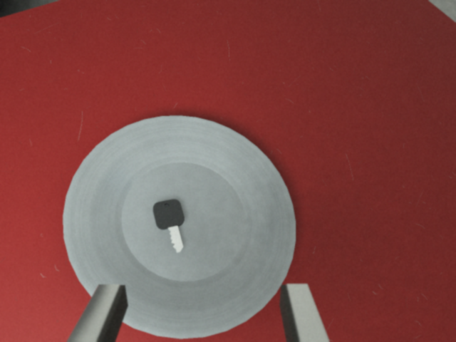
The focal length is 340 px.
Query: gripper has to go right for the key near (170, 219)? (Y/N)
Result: N.
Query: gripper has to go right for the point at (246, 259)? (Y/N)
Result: Y.
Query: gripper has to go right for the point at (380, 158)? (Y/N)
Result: Y.
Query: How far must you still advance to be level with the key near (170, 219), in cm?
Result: About 12 centimeters.
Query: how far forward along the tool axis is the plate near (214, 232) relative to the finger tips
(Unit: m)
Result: About 0.13 meters.
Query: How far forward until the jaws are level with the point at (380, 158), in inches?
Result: About 10 inches.
